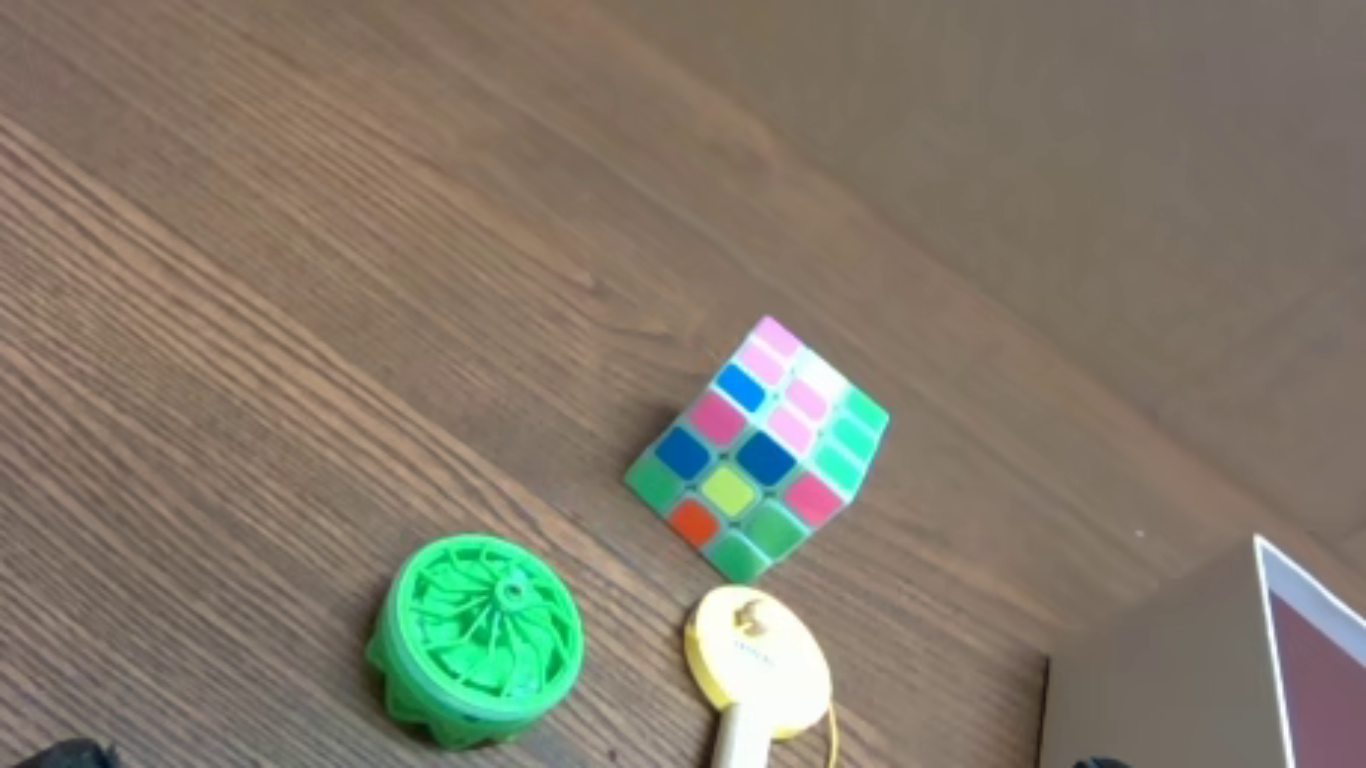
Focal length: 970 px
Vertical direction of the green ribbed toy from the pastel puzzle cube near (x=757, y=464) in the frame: down
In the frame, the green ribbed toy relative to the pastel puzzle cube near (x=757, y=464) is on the left.
